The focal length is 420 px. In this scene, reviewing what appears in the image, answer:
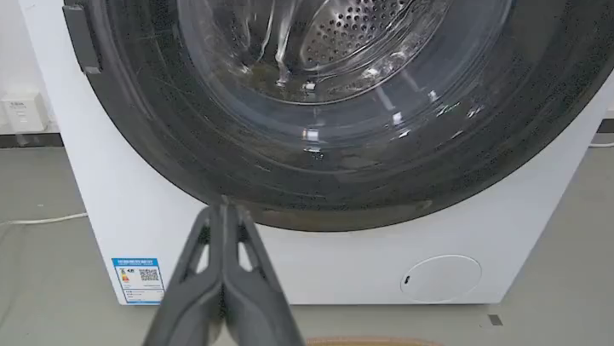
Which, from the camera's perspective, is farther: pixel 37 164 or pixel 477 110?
pixel 37 164

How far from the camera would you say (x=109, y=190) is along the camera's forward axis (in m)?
0.489

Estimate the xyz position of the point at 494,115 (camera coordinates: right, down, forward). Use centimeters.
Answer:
(17.7, -5.4, 43.7)

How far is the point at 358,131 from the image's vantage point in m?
0.490

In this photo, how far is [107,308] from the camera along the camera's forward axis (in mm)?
653

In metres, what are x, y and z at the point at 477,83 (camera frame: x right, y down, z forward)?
(0.163, -0.086, 0.442)

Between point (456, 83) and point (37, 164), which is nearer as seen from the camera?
point (456, 83)

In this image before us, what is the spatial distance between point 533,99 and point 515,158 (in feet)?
0.207

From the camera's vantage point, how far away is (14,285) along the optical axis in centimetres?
67.9

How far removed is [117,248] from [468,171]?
0.452 metres

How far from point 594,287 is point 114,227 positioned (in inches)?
31.30

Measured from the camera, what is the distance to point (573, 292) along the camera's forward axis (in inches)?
30.09

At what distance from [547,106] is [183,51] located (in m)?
0.352

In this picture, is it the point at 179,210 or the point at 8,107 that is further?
the point at 8,107

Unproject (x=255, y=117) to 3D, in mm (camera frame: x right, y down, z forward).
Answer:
(-61, -63, 478)

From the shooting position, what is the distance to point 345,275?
0.620 metres

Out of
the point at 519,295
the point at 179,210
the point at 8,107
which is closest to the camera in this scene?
the point at 179,210

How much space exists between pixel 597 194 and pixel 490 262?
0.512 meters

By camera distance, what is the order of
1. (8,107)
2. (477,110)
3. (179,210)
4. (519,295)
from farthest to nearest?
(8,107) → (519,295) → (179,210) → (477,110)

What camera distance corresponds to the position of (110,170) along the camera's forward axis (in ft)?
1.552

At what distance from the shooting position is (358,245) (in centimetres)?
58.5

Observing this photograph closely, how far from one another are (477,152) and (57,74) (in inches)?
17.18

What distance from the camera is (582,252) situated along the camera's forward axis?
2.762 feet
